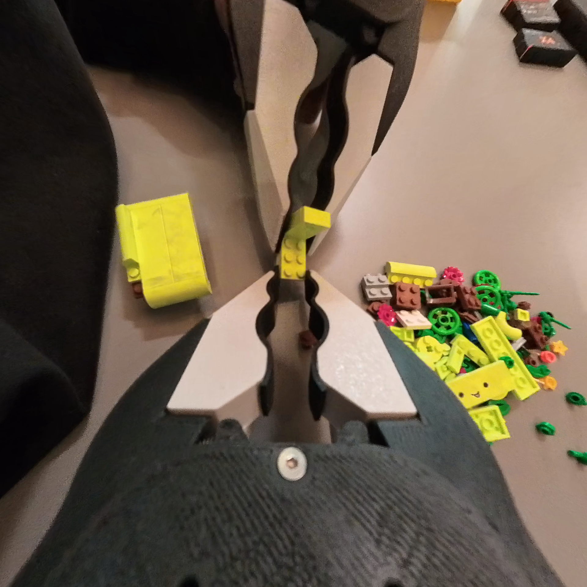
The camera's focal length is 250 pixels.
**Question:** How far away from the viewer does the surface at [565, 53] sit? Round it.
**Answer:** Approx. 10 in.

**Question:** Looking at this photo, what's the depth of the surface at [364, 105]? Round it.
**Answer:** Approx. 5 in.

**Question:** How much distance lies between the surface at [30, 32] and the surface at [324, 143], point to point? Round it.
**Answer:** Approx. 6 in.

**Question:** Is the surface at [287, 229] further back in the scene than the surface at [393, 492]?
**Answer:** Yes.

**Question:** What's the depth of the surface at [324, 143] in this frame? Round it.
**Answer:** Approx. 6 in.

**Question:** Estimate the camera's range to the surface at [30, 32]. Round it.
**Answer:** Approx. 5 in.

